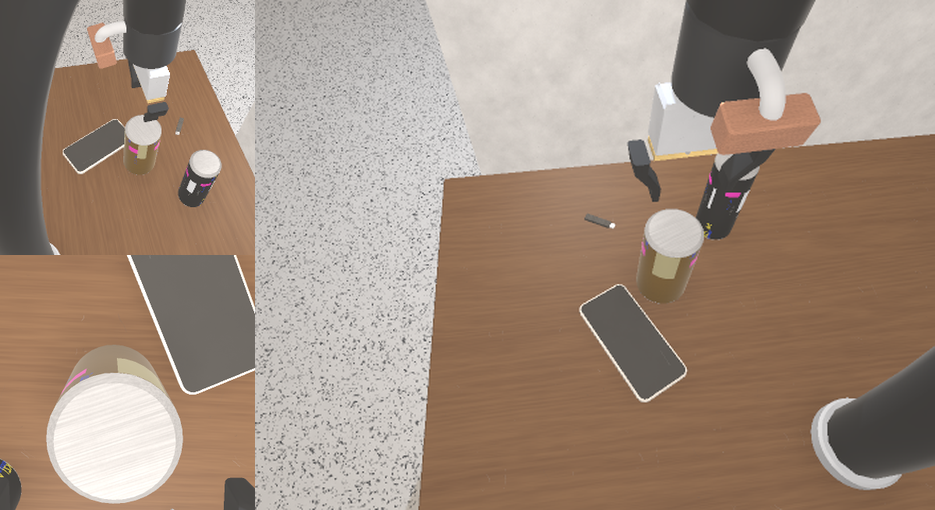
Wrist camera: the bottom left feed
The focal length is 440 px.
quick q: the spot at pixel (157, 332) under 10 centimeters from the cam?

No.

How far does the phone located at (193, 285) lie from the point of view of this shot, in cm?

30.6

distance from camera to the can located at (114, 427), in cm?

20.6

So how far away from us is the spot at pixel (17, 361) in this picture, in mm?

320

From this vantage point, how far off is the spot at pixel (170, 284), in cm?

30.5

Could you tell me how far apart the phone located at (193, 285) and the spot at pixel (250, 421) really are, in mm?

112

